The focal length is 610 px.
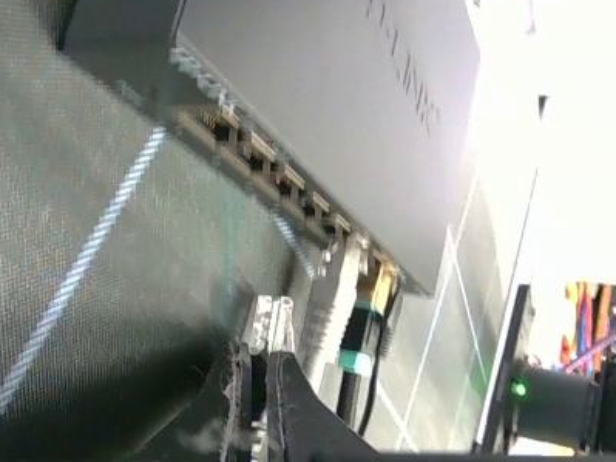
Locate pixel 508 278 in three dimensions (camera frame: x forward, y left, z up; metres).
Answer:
(0.509, -0.165, -0.040)

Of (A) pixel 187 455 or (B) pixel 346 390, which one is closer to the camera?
(A) pixel 187 455

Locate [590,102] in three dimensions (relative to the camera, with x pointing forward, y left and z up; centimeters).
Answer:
(64.6, -28.8, 13.0)

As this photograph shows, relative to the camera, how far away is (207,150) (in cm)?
12.6

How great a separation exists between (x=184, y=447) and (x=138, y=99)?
64mm

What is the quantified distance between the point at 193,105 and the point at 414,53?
0.087 m

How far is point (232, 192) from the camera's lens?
144 millimetres

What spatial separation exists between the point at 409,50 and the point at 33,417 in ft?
0.431

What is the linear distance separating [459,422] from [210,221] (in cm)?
31.7

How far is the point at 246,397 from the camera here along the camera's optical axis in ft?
0.379

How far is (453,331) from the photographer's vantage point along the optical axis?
35.6 centimetres

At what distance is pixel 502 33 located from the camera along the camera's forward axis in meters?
0.394

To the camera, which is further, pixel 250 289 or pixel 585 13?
pixel 585 13

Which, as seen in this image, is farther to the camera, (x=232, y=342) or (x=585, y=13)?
(x=585, y=13)

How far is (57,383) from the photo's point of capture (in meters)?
0.101

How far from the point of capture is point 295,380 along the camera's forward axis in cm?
11.2

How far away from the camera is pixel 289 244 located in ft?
0.560
